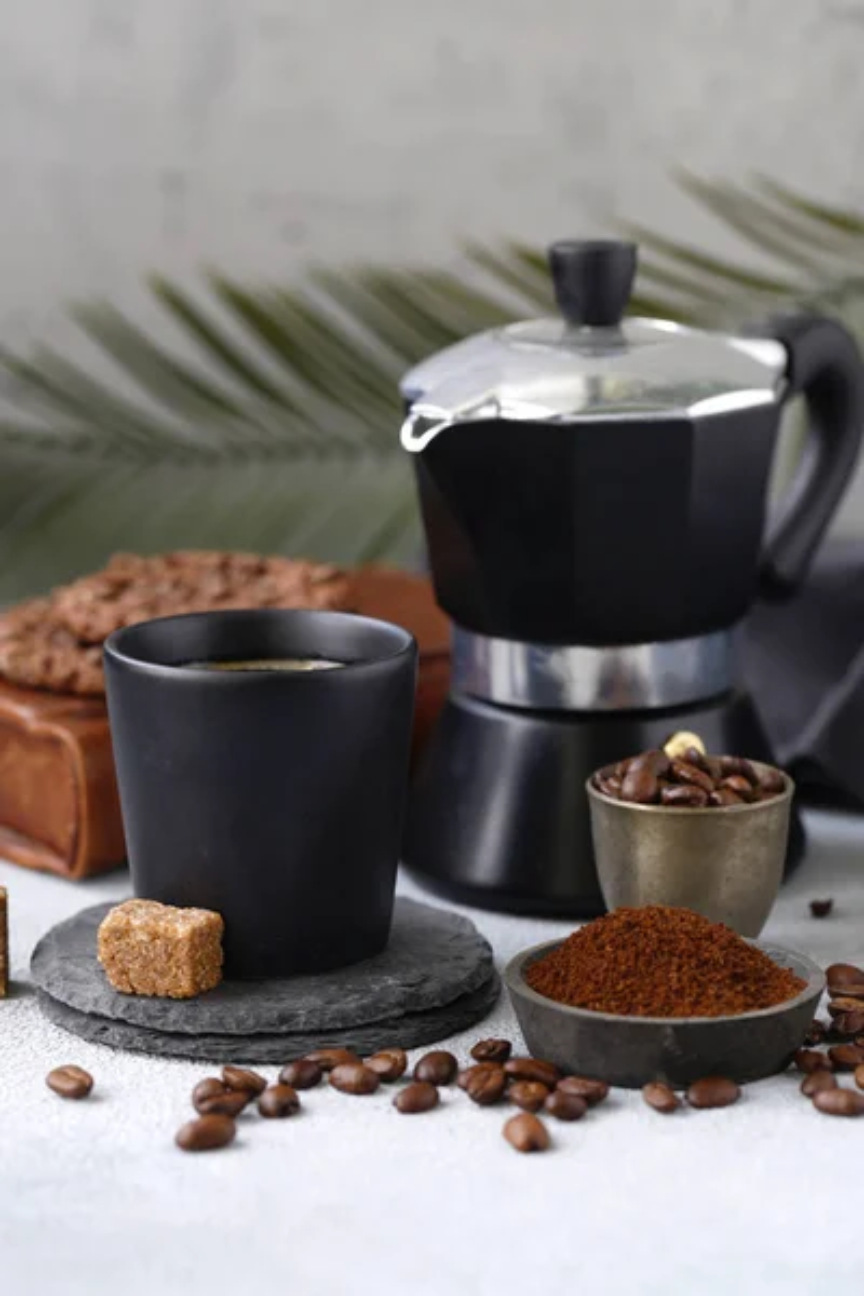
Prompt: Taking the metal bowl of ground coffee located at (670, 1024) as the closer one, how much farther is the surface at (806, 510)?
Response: 6.6 inches

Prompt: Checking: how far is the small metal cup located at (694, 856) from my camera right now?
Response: 29.8 inches

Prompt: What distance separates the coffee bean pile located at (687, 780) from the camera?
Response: 30.0 inches

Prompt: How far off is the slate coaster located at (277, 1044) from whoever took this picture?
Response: 28.3 inches

